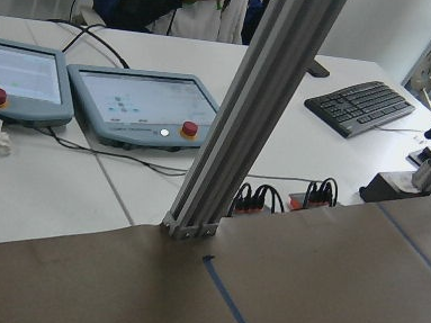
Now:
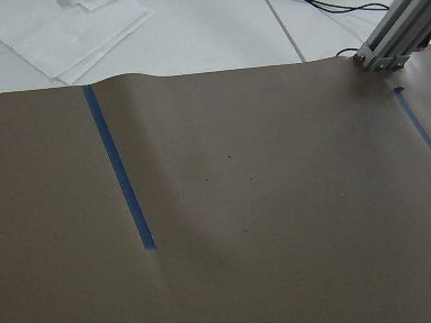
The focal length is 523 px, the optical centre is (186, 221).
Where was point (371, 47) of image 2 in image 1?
[174, 216]
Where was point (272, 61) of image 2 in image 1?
[95, 224]
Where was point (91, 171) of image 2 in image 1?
out of view
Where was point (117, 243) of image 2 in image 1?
out of view
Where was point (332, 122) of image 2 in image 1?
[124, 297]
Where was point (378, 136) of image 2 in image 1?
[177, 311]
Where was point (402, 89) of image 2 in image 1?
[212, 257]
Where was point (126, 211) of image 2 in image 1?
out of view
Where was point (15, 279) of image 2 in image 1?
out of view
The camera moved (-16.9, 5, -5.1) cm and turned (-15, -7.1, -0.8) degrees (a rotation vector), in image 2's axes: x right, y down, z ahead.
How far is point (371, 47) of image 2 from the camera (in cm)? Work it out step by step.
Match in image 1: (174, 216)
Lens distortion: small
Corrected for the turn = (174, 216) rotated by (15, 7.1, 0.8) degrees = (241, 75)
Disparity in x = 241 - 371 = -130 px
Pixels from centre = 241 - 186 = 55 px
Depth = (focal length * move right - pixels from centre * move ahead) / disparity = (523 * (-16.9) - 55 * (-5.1)) / (-130) = (-8838.7 - (-280.5)) / (-130) = -8558.2 / (-130) = 65.8 cm
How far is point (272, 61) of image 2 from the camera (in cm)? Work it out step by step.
Match in image 1: (95, 224)
Lens distortion: small
Corrected for the turn = (95, 224) rotated by (15, 7.1, 0.8) degrees = (160, 84)
Disparity in x = 160 - 272 = -112 px
Pixels from centre = 160 - 186 = -26 px
Depth = (focal length * move right - pixels from centre * move ahead) / disparity = (523 * (-16.9) - (-26) * (-5.1)) / (-112) = (-8838.7 - 132.6) / (-112) = -8971.3 / (-112) = 80.1 cm
